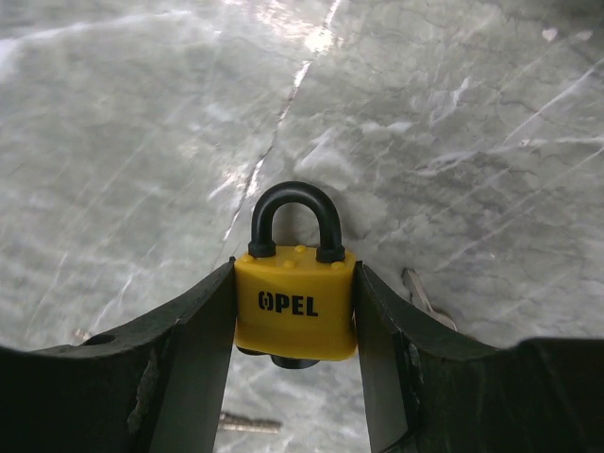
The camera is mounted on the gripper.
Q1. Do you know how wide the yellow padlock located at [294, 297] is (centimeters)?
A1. ~4cm.

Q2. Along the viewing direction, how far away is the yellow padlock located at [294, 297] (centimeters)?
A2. ~13cm.

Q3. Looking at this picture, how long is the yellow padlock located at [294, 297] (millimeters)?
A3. ~63mm.

